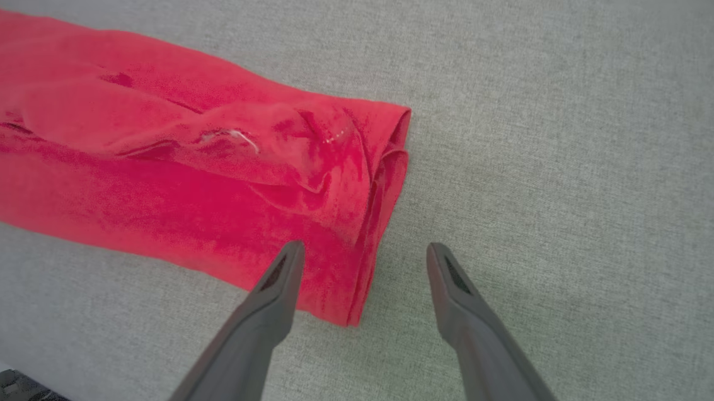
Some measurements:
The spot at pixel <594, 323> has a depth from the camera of 0.14 metres.
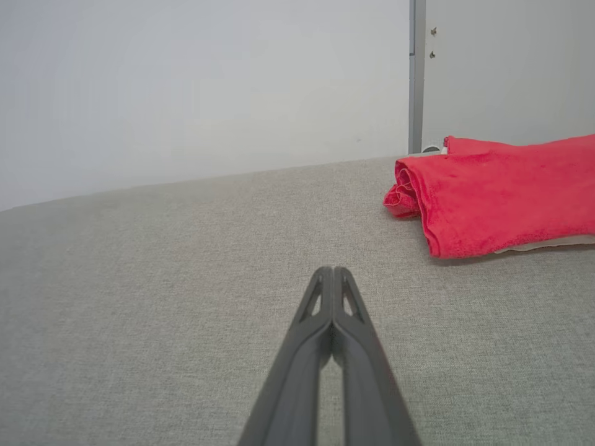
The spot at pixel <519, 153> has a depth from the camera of 0.25 metres.
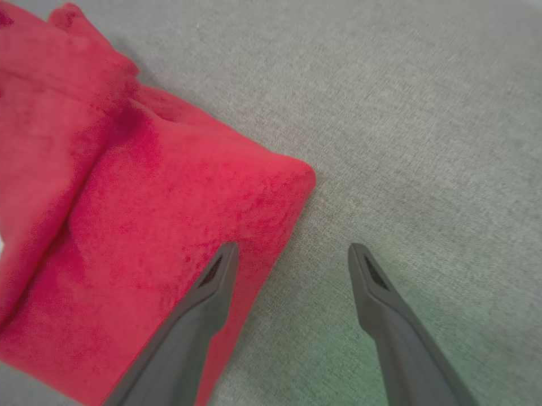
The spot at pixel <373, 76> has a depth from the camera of 0.17 metres.
